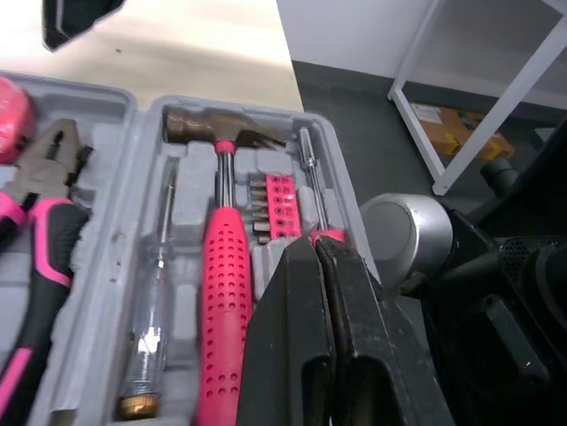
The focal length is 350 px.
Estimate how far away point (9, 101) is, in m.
0.178
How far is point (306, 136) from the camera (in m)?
0.229
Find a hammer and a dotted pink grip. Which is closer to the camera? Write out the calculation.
Hammer: pixel (227, 281), depth ≈ 14.8 cm
Dotted pink grip: pixel (280, 186), depth ≈ 19.1 cm
Comparison: 14.8 < 19.1
Closer: hammer
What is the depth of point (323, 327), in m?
0.060
